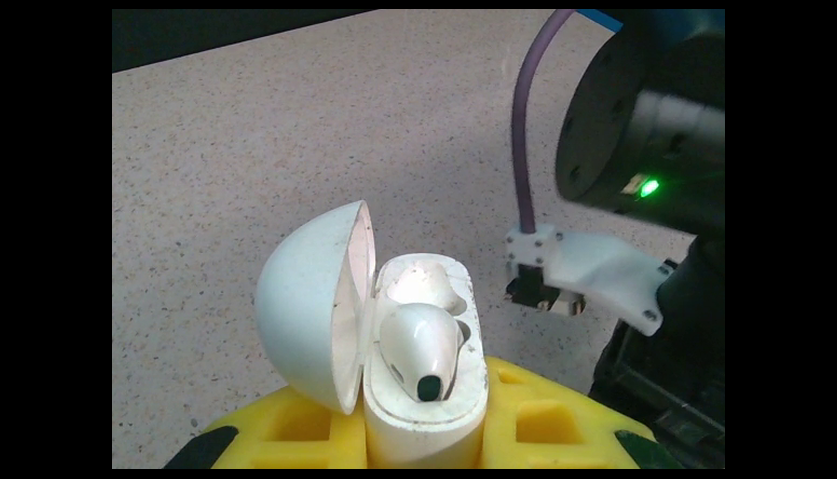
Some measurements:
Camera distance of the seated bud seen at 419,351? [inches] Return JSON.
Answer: {"value_in": 2.6}
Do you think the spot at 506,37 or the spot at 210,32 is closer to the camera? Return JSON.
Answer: {"value": "spot at 210,32"}
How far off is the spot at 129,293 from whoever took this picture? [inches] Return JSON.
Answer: {"value_in": 11.9}
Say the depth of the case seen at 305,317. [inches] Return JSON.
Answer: {"value_in": 2.5}
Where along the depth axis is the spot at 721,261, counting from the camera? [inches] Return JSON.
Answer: {"value_in": 6.4}
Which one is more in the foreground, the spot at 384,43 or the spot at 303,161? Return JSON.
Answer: {"value": "spot at 303,161"}
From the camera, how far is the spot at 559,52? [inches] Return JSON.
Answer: {"value_in": 22.9}
